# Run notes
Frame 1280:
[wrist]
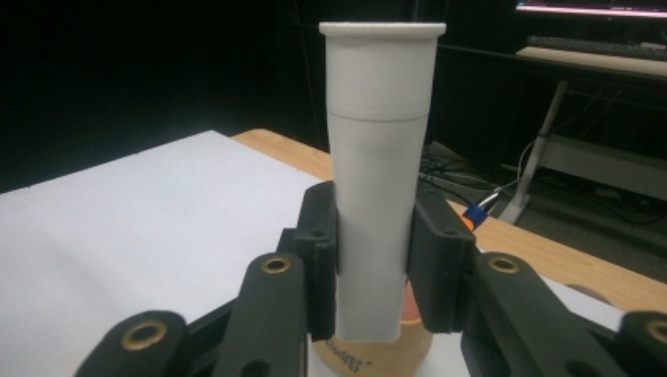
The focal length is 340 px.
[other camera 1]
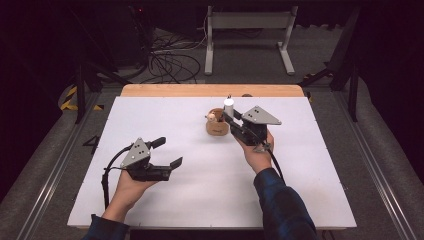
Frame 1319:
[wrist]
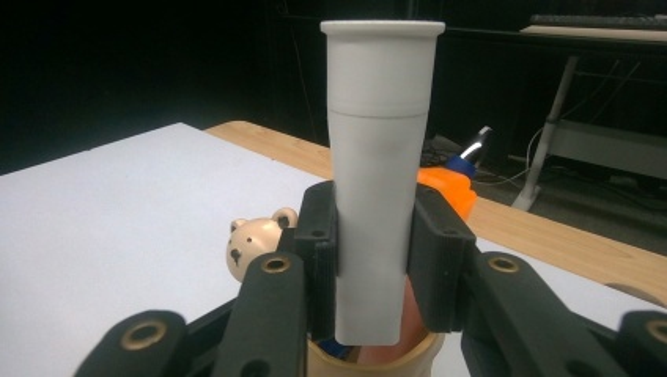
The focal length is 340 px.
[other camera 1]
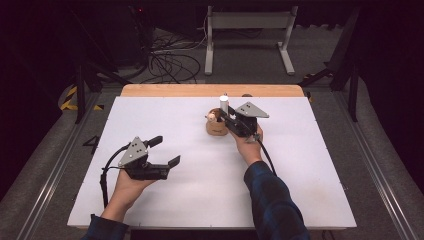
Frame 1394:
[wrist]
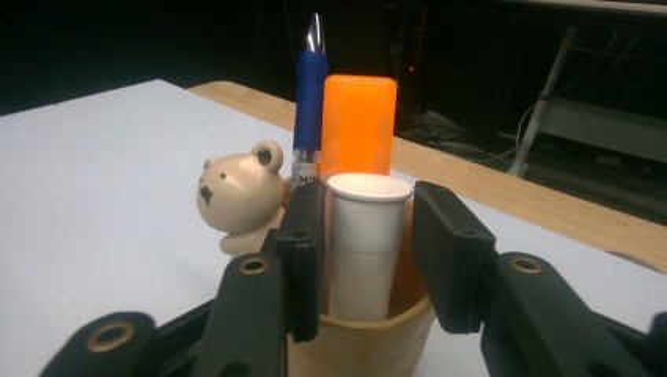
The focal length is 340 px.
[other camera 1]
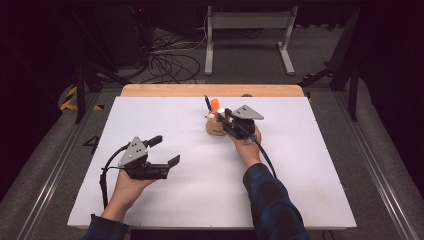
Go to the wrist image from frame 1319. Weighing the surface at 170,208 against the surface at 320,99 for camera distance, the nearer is the surface at 170,208.
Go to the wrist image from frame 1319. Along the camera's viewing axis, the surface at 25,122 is seven hundred millimetres out.
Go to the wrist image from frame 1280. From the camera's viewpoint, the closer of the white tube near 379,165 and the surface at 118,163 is the white tube near 379,165.
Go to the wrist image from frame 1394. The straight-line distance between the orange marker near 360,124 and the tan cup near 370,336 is sixty-seven millimetres.
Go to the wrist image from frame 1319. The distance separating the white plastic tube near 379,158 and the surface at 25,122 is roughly nine hundred ten millimetres.
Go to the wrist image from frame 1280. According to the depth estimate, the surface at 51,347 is two hundred thirty millimetres from the camera.
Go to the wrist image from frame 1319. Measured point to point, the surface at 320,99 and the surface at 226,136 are nine hundred fifty-five millimetres apart.
